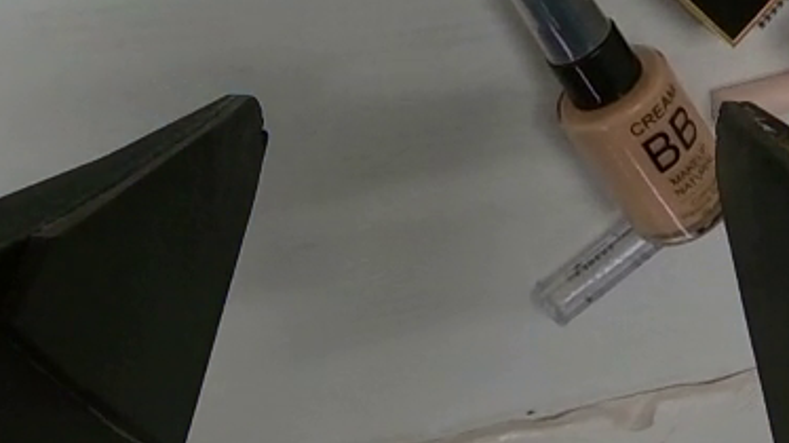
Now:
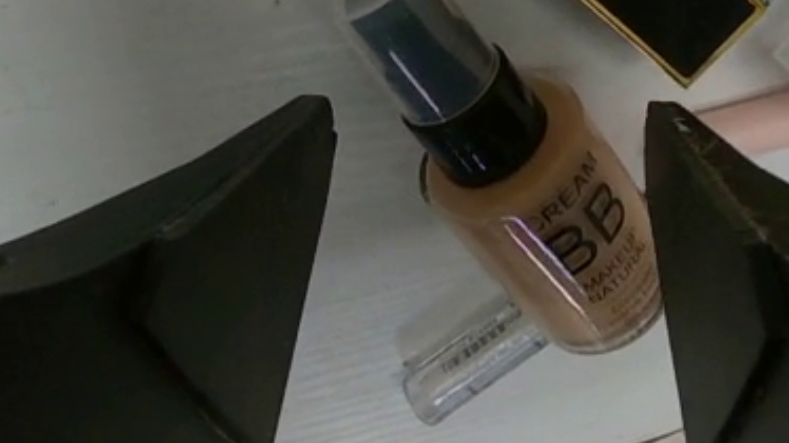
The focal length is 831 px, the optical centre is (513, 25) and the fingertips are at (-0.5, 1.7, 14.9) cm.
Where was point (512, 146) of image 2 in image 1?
[619, 79]
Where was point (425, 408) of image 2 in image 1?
[553, 309]
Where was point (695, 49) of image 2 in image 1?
[737, 18]
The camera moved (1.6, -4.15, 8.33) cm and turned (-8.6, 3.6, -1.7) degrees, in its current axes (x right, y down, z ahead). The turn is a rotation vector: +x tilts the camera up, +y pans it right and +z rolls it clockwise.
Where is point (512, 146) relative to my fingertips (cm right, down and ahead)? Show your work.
Same point in image 1: (619, 79)
Lens distortion: small
With the camera's turn undone = (619, 79) rotated by (8.6, -3.6, 1.7) degrees = (567, -44)
Parallax in y = -44 - 146 = -190 px
Pixels from centre = -44 - 25 = -69 px
Depth = (focal length * move down - pixels from centre * move ahead) / parallax = (831 * (-4.15) - (-69) * 8.33) / (-190) = (-3448.65 - (-574.77)) / (-190) = -2873.88 / (-190) = 15.1 cm
Right of the camera = (x - centre x) * depth / focal length = (512 - 513) * 15.1 / 831 = 0.0 cm
Down from the camera = (y - centre y) * depth / focal length = (146 - 25) * 15.1 / 831 = 2.2 cm
From the fingertips = (right, down, depth) - fingertips = (0.0, 2.2, 15.1) - (-0.5, 1.7, 14.9) = (0.5, 0.5, 0.2) cm
If I closed now, would that point be between the fingertips? yes
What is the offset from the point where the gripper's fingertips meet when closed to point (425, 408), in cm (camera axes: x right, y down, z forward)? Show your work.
Same point in image 1: (553, 309)
Lens distortion: small
With the camera's turn undone = (553, 309) rotated by (8.6, -3.6, 1.7) degrees = (494, 176)
Parallax in y = 176 - 408 = -232 px
Pixels from centre = 176 - 25 = 151 px
Depth = (focal length * move down - pixels from centre * move ahead) / parallax = (831 * (-4.15) - 151 * 8.33) / (-232) = (-3448.65 - 1257.83) / (-232) = -4706.48 / (-232) = 20.3 cm
Right of the camera = (x - centre x) * depth / focal length = (425 - 513) * 20.3 / 831 = -2.1 cm
Down from the camera = (y - centre y) * depth / focal length = (408 - 25) * 20.3 / 831 = 9.4 cm
From the fingertips = (right, down, depth) - fingertips = (-2.1, 9.4, 20.3) - (-0.5, 1.7, 14.9) = (-1.6, 7.7, 5.4) cm
If I closed now, would that point be between the fingertips? no
